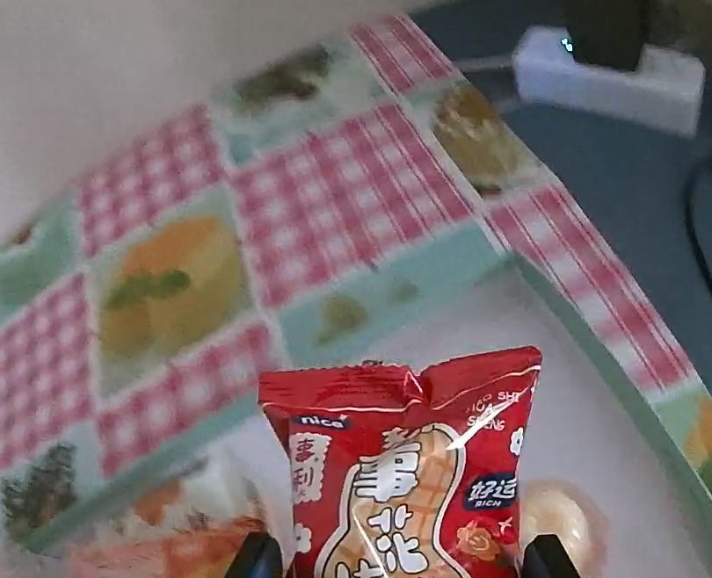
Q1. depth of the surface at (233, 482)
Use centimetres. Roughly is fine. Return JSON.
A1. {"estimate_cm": 23}

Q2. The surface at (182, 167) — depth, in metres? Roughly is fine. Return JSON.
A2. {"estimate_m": 0.37}

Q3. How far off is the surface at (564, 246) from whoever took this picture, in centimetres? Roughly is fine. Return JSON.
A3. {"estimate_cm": 25}

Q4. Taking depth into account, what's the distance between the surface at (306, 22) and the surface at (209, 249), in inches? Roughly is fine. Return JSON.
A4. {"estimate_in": 9}

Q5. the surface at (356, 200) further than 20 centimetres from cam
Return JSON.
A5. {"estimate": true}

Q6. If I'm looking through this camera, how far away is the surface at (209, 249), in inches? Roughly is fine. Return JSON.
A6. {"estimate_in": 13}

